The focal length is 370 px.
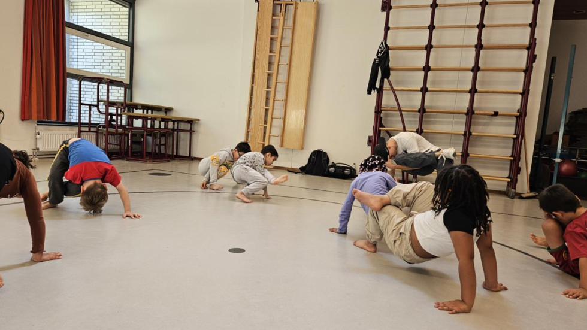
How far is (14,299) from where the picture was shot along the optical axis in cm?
130

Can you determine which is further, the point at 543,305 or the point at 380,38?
the point at 380,38

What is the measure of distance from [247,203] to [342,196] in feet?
4.24

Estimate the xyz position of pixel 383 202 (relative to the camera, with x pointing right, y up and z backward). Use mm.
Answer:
(494, -205, -2016)

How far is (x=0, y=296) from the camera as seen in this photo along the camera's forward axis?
133 cm

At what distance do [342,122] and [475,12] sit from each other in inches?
99.9

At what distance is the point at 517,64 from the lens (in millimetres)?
5250

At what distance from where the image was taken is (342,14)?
6.10 meters

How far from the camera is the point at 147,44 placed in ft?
24.1

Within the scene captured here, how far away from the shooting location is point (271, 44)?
647 centimetres

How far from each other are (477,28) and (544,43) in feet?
2.95

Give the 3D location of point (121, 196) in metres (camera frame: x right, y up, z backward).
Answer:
(-1.22, -0.22, -2.59)

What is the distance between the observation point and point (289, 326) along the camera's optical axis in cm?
125

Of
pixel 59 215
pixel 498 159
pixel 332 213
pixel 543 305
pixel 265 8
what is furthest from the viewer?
pixel 265 8

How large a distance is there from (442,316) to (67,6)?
7.91 meters

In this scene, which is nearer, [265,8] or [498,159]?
[498,159]

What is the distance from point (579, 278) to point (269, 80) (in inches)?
213

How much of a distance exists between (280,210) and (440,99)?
366 centimetres

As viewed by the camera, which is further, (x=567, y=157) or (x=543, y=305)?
(x=567, y=157)

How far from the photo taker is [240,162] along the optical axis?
371cm

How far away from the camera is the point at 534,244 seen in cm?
260

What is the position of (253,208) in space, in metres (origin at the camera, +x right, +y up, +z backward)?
(-0.35, -0.38, -3.13)

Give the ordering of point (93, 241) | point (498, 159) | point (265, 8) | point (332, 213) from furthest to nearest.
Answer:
point (265, 8), point (498, 159), point (332, 213), point (93, 241)
